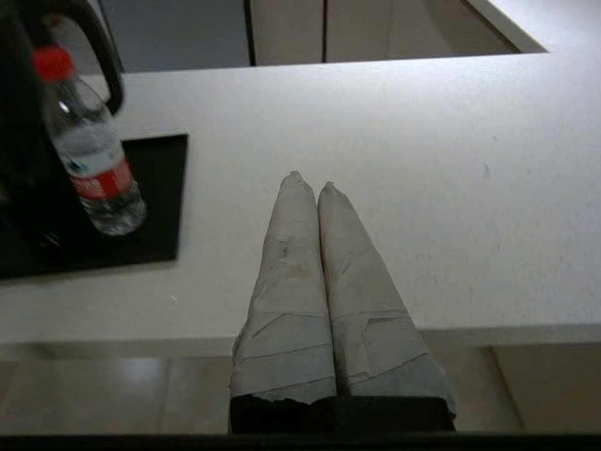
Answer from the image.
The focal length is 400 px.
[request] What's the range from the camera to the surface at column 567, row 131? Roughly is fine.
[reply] approximately 0.63 m
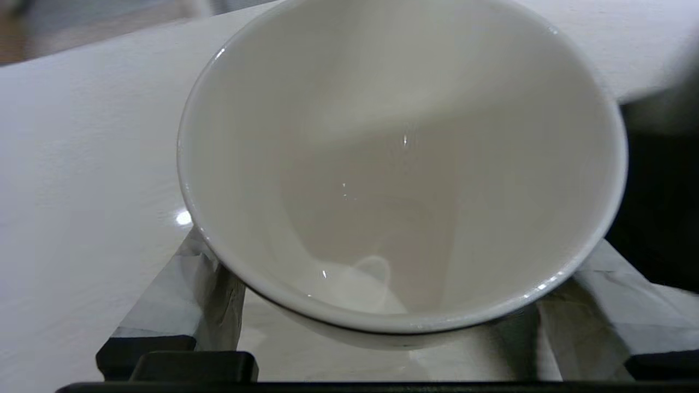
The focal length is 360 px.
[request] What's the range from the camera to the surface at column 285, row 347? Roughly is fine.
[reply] approximately 0.21 m
